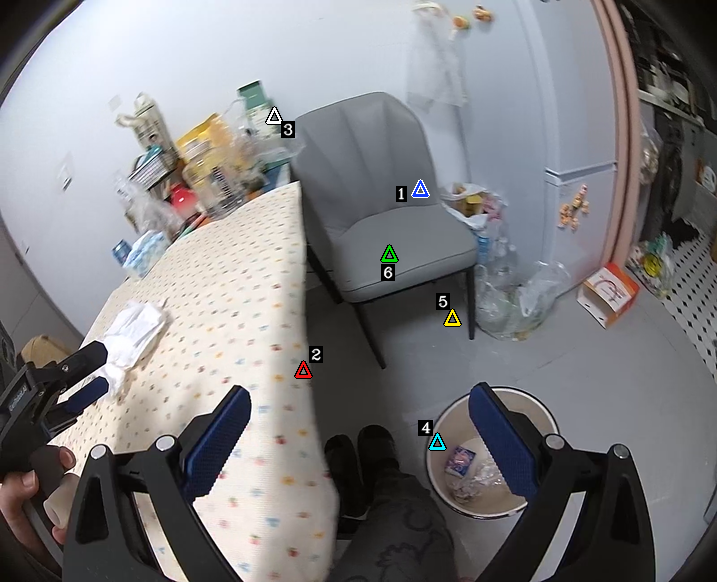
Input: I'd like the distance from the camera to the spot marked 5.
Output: ~111.1 cm
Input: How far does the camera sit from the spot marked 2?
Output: ~25.0 cm
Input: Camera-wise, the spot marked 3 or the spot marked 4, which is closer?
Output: the spot marked 4
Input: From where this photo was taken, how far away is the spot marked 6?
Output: ~80.3 cm
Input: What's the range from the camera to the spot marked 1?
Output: ~91.7 cm
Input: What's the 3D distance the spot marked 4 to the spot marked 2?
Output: ~34.3 cm
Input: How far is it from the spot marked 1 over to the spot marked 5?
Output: ~54.0 cm
